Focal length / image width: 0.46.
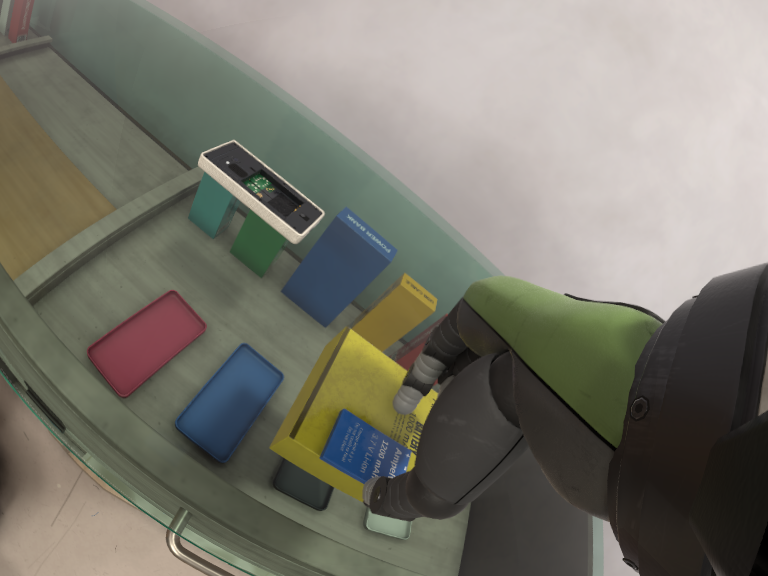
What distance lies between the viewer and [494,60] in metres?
0.41

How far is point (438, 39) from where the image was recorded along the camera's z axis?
0.41 metres

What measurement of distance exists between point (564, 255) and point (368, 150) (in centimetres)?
36.8

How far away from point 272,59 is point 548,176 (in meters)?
0.48

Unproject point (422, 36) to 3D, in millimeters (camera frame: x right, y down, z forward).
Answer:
(55, -358, 415)

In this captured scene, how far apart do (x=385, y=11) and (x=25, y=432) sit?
4.375 feet

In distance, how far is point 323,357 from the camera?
0.742 ft

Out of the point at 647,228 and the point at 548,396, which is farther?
the point at 647,228

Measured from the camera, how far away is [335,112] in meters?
0.51

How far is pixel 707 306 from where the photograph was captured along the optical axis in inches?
1.47

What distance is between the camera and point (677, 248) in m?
0.47

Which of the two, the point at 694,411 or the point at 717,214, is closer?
the point at 694,411

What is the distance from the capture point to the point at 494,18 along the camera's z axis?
373mm

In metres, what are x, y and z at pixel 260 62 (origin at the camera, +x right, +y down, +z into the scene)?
(-0.207, -0.378, 0.486)

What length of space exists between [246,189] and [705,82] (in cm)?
64.0

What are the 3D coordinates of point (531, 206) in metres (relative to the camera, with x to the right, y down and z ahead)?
(0.233, -0.129, 0.516)

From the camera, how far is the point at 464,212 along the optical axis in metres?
0.55

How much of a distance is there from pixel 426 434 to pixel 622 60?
1.800 feet

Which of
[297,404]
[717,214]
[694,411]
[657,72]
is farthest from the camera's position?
[717,214]

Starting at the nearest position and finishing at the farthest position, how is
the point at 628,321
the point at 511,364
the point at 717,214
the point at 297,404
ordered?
the point at 628,321, the point at 511,364, the point at 297,404, the point at 717,214

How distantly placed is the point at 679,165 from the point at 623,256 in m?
0.19

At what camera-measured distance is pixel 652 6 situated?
281 millimetres

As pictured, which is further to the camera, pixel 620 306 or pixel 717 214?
pixel 717 214
